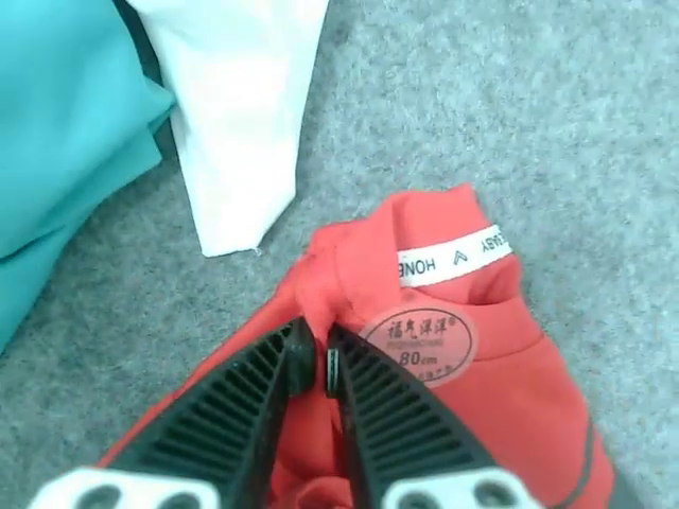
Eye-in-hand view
> Let me know the depth of pixel <494, 119>. Use centimeters. Number only.
17
> Let me know the depth of pixel <49, 336>. Use centimeters. Number only.
15
> Let me know the depth of pixel <289, 69>. Use centimeters. Number only.
13
